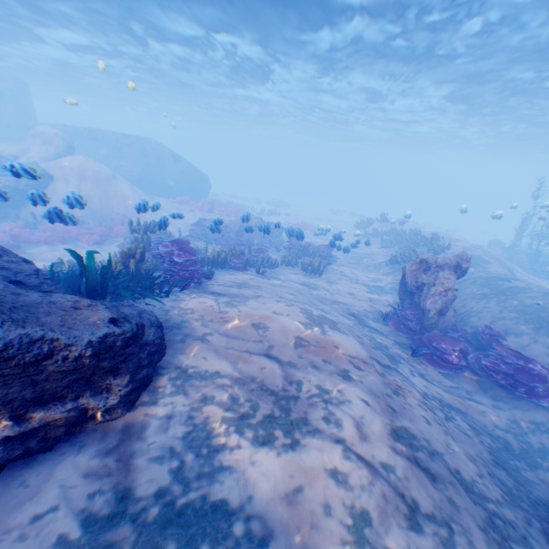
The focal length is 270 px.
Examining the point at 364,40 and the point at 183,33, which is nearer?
the point at 364,40

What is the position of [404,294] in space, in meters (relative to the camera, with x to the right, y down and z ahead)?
(4.93, 0.76, 10.41)

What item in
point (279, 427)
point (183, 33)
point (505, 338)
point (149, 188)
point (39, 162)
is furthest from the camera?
point (149, 188)

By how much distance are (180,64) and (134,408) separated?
30065 mm

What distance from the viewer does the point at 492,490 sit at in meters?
3.89

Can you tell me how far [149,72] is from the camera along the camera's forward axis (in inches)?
1097

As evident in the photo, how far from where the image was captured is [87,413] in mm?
3156

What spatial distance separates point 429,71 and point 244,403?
25.1m

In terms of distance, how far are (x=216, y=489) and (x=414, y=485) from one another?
2.24m

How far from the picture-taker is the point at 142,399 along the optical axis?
142 inches

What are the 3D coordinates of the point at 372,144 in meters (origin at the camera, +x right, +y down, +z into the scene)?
(19.69, -26.05, 55.03)

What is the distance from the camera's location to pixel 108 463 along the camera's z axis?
285cm

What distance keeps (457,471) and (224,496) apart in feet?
10.6

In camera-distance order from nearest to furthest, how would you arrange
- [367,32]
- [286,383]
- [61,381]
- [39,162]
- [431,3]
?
[61,381]
[286,383]
[431,3]
[367,32]
[39,162]

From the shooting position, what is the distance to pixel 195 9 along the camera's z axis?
50.6 ft

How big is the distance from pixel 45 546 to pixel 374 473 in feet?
10.2

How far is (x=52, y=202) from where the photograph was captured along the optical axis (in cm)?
1684

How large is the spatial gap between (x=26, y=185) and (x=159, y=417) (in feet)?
64.2

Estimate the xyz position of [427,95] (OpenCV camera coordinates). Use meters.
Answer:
(13.42, -15.68, 24.06)

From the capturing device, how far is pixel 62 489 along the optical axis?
2.62 metres

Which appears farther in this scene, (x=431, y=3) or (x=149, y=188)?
(x=149, y=188)

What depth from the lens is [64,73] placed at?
32438 mm

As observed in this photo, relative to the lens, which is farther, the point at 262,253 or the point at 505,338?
the point at 262,253
